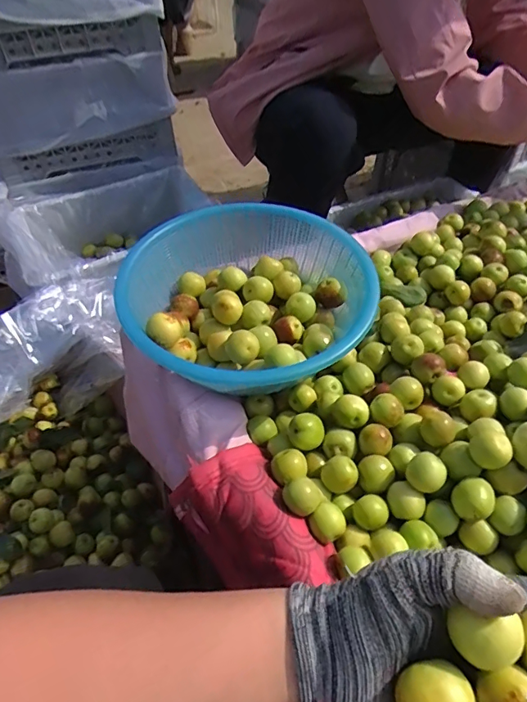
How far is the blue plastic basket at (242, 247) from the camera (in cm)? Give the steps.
Opposite edges: (114, 295), (380, 295)
Actual size: about 30.8 cm
Size in pixels = 380 - 114 = 266 px
Focal length: about 480 px
Depth = focal length * actual size / size in pixels = 480 * 30.8 / 266 = 55.6 cm
